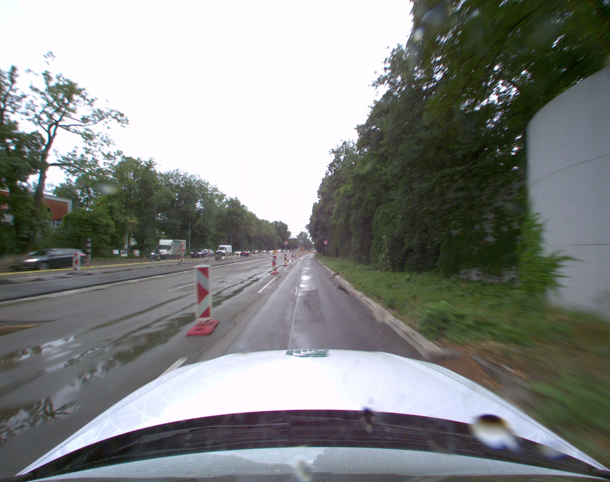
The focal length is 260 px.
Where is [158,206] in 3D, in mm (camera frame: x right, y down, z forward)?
(-25317, -5786, 45679)

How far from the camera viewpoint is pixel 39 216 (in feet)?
79.5

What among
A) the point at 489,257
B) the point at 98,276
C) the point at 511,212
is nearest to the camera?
the point at 511,212

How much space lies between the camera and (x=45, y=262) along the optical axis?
1769cm

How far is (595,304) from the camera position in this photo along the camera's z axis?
4657mm

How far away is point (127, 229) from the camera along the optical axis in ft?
117

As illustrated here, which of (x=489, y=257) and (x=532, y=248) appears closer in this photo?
(x=532, y=248)

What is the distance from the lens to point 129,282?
12801 mm

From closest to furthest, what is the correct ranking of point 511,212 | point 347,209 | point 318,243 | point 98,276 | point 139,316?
point 139,316 → point 511,212 → point 98,276 → point 347,209 → point 318,243

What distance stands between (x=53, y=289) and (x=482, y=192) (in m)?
17.5

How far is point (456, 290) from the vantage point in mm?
7240

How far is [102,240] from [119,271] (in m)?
16.4

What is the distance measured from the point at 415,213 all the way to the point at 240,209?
2658 inches

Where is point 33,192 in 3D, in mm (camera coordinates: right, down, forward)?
(-24930, -4402, 24274)

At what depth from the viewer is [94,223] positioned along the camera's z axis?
95.2ft

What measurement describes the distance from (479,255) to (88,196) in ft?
240

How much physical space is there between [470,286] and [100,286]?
13926mm

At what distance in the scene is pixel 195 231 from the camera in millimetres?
56102

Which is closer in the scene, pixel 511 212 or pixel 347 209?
pixel 511 212

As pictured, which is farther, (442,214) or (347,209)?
(347,209)

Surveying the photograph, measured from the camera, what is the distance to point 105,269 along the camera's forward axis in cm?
1904

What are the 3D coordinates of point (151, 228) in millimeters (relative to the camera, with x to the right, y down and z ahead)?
(-26567, -2156, 45769)

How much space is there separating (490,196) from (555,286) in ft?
22.7
